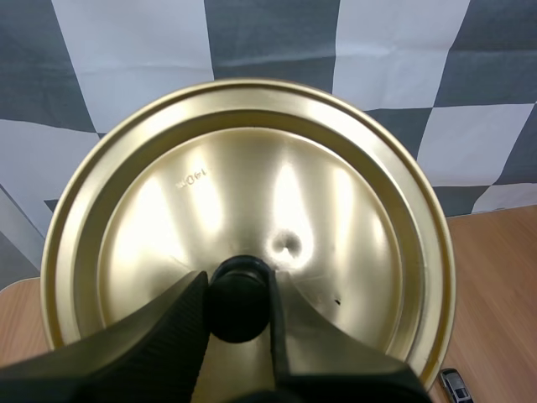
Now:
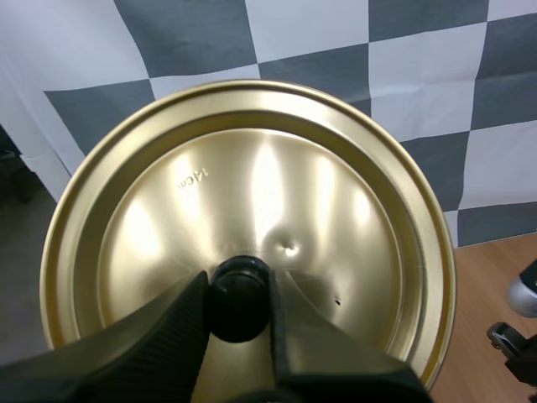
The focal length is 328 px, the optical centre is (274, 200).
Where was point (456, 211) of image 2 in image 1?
hidden
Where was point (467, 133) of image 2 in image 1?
[430, 109]
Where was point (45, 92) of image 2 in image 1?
out of view
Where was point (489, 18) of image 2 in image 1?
out of view
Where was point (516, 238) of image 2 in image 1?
[453, 219]
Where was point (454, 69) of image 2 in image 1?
[430, 34]
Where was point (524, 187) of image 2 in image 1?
[471, 171]
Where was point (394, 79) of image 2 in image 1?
[365, 36]
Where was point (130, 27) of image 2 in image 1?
out of view
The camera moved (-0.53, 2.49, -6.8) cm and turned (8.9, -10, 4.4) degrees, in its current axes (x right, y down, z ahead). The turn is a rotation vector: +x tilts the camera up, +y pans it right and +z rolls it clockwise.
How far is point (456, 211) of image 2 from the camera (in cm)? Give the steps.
In image 1: hidden, so can't triangulate
Depth ≈ 59.3 cm
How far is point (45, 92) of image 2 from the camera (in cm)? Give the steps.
In image 1: out of view, so can't triangulate
Depth ≈ 44.7 cm
